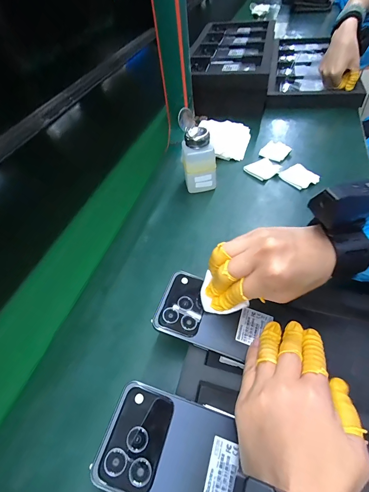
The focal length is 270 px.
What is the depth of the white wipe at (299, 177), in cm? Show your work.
Opposite edges: (278, 175), (319, 178)
Physical size ≈ 7.5 cm
Apparent size = sqrt((319 - 278)^2 + (178 - 175)^2) = 41 px
Depth = focal length * physical size / apparent size = 270 * 7.5 / 41 = 49.4 cm
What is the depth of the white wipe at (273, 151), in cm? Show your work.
Opposite edges: (262, 147), (288, 155)
Physical size ≈ 5.4 cm
Apparent size = sqrt((288 - 262)^2 + (155 - 147)^2) = 27 px
Depth = focal length * physical size / apparent size = 270 * 5.4 / 27 = 54.0 cm
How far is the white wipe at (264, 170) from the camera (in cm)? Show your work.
Opposite edges: (243, 170), (281, 166)
Physical size ≈ 7.3 cm
Apparent size = sqrt((281 - 243)^2 + (170 - 166)^2) = 38 px
Depth = focal length * physical size / apparent size = 270 * 7.3 / 38 = 51.9 cm
